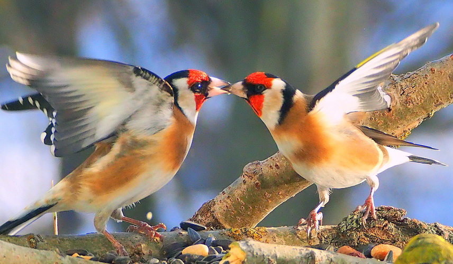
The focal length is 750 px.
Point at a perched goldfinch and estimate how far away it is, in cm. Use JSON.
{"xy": [332, 124], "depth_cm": 35.6}
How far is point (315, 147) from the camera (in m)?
0.350
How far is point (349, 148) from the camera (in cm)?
35.6
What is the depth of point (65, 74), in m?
0.309
